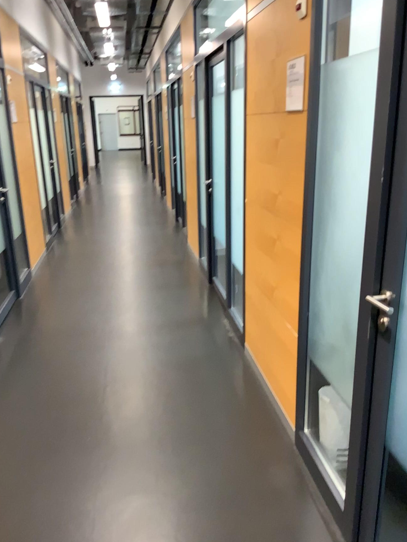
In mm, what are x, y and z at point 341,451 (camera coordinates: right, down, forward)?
(577, 755, 2085)

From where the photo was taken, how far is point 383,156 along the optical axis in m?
1.46

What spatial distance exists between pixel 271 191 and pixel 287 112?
40 cm

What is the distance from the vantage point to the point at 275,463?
236 cm

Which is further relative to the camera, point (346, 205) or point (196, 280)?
point (196, 280)

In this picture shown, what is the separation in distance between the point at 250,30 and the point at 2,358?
2.64m

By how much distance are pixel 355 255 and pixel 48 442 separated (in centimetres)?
178

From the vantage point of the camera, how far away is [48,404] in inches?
113

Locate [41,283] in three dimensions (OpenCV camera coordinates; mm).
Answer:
(-1604, 120, 4908)

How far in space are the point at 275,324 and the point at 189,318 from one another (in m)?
1.48

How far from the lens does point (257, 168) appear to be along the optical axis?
2.57 m

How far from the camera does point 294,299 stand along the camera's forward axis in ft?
7.72

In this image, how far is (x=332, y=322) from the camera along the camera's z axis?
6.42 feet

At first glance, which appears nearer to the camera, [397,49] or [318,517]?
[397,49]

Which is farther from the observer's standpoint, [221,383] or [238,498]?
[221,383]

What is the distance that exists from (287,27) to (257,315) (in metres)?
1.52

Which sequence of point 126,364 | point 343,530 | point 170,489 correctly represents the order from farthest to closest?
point 126,364, point 170,489, point 343,530

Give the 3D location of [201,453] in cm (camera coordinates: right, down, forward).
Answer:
(-1, 89, 241)

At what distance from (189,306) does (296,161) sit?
218 cm

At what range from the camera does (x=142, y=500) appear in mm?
2119

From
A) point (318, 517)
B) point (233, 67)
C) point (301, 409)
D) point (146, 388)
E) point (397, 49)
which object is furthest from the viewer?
point (233, 67)

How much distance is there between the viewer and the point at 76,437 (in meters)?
2.56

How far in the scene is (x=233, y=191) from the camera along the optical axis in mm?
3668
